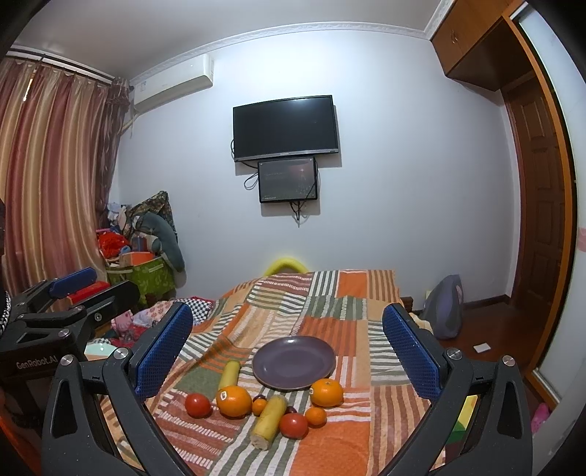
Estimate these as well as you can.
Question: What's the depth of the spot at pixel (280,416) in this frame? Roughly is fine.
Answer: 0.3 m

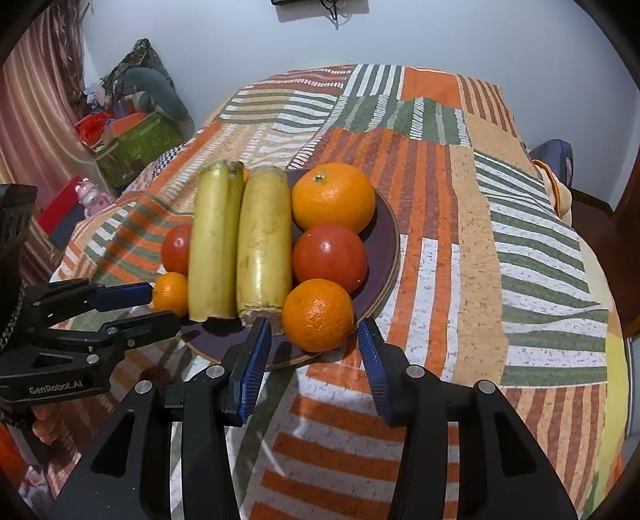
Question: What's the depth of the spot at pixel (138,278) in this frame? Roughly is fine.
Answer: 0.2 m

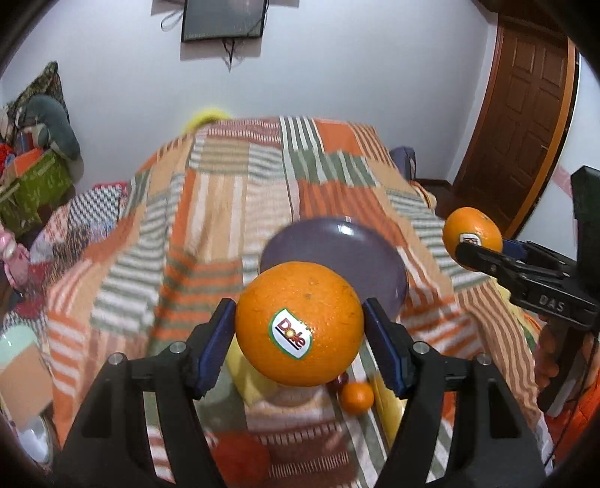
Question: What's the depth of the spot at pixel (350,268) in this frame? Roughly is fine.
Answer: 0.3 m

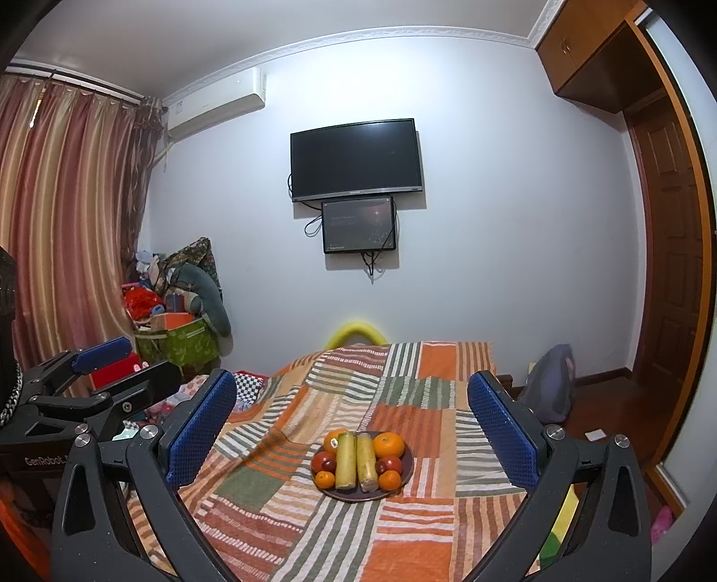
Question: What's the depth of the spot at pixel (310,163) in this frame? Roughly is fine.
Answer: 1.4 m

